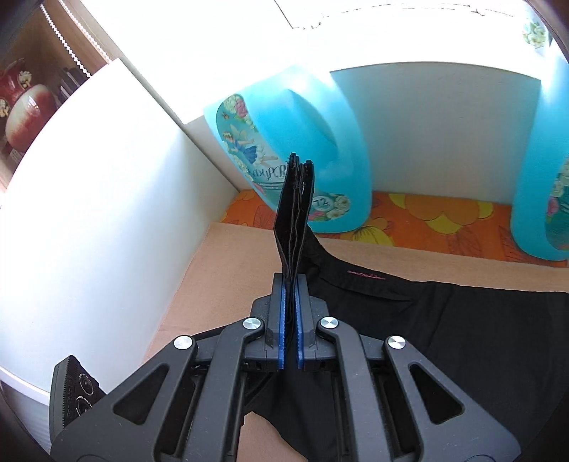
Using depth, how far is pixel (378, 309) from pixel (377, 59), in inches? Looks like 10 inches.
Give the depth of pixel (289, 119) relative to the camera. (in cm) Roughly 19 centimetres from the viewpoint.
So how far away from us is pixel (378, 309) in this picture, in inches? About 8 inches.
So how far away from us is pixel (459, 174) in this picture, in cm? It's 20 centimetres away.
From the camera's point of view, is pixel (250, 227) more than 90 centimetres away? No
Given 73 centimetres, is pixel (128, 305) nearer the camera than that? Yes
